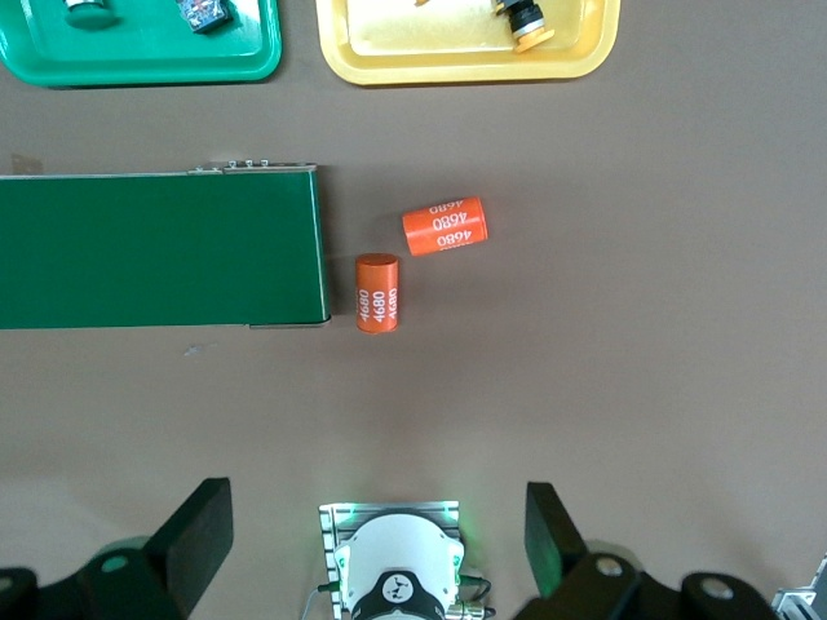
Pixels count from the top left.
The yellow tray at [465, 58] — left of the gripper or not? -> no
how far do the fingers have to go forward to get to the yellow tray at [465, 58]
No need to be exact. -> 33 centimeters
